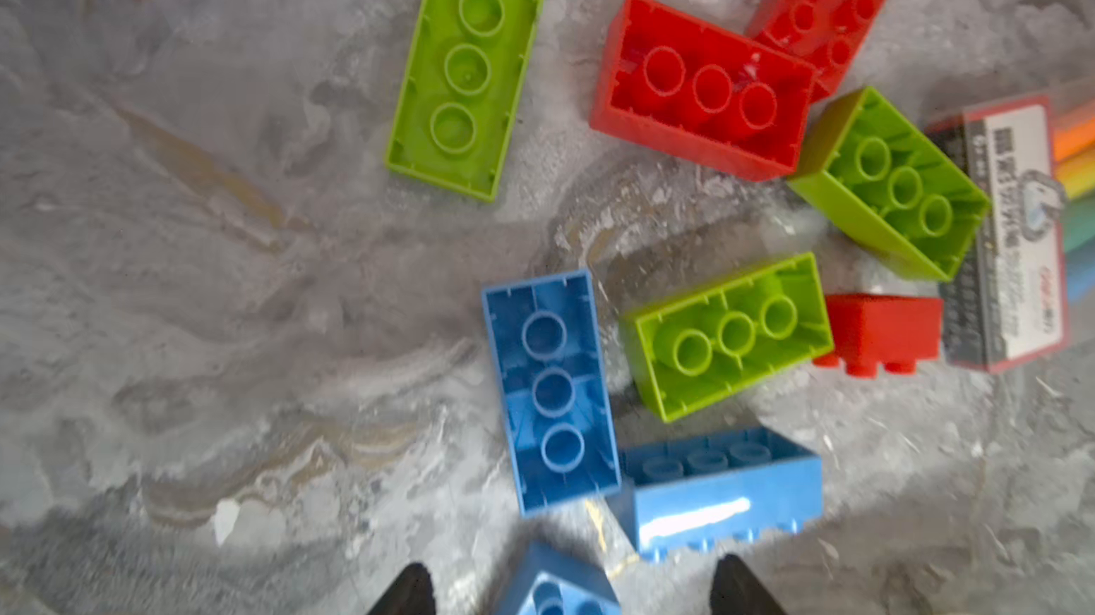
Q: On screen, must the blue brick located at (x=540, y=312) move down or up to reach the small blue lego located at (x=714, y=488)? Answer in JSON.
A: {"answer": "down"}
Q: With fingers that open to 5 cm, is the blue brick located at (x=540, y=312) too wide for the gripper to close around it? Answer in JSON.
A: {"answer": false}
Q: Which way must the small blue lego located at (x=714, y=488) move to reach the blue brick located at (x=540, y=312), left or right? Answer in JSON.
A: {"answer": "left"}
